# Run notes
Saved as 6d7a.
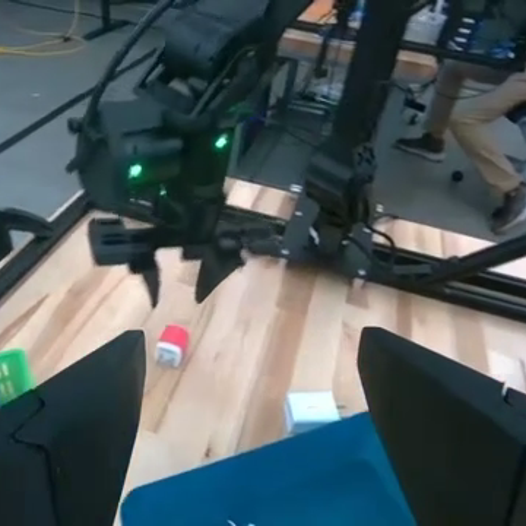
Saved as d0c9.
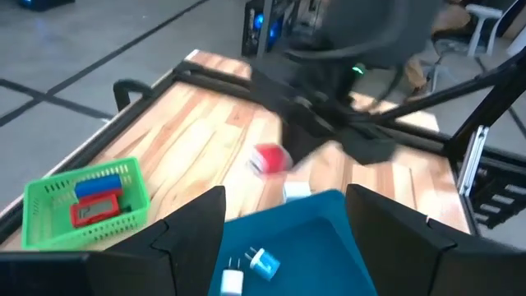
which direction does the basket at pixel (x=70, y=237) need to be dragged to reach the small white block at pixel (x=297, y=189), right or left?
Right
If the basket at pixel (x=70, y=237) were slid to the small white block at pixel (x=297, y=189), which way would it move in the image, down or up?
Up
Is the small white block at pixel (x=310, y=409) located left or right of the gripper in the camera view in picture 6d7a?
Right
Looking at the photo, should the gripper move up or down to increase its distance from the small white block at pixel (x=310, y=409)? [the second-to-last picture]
Up
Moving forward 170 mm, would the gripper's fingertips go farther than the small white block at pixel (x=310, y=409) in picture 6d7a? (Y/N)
N
